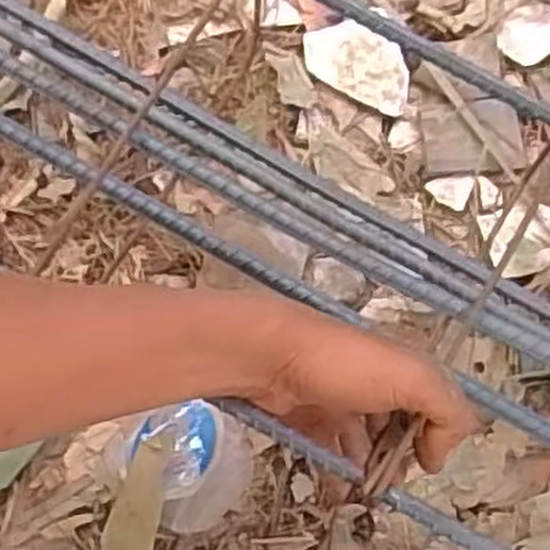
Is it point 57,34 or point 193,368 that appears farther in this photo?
point 57,34

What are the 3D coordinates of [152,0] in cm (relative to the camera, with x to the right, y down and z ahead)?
(-9.2, -20.4, 65.5)

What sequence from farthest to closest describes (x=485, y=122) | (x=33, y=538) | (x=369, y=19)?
(x=485, y=122)
(x=33, y=538)
(x=369, y=19)

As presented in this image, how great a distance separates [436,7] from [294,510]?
0.390m

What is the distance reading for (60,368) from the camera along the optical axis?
32.4cm

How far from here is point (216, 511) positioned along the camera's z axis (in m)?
0.523

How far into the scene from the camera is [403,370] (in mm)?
380

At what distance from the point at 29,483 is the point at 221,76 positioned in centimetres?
32.3

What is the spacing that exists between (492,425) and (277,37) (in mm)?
325

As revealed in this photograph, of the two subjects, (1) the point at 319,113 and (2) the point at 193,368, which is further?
(1) the point at 319,113

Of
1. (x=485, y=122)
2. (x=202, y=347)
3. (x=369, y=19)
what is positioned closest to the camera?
(x=202, y=347)

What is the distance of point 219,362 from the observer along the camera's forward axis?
1.223 feet

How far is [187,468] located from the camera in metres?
0.513

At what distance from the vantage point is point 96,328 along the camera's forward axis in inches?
13.26

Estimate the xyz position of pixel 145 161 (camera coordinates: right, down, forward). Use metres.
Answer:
(-0.093, -0.080, 0.613)

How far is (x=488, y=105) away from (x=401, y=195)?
0.097 meters

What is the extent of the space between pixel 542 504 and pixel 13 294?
366 millimetres

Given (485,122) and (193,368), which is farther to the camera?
(485,122)

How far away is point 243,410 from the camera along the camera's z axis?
40.8 centimetres

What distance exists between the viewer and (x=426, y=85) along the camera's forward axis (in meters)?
0.647

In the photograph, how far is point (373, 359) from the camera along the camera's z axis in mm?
382

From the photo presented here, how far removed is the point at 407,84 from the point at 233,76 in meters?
0.129

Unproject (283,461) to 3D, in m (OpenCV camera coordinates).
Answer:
(0.006, 0.123, 0.544)
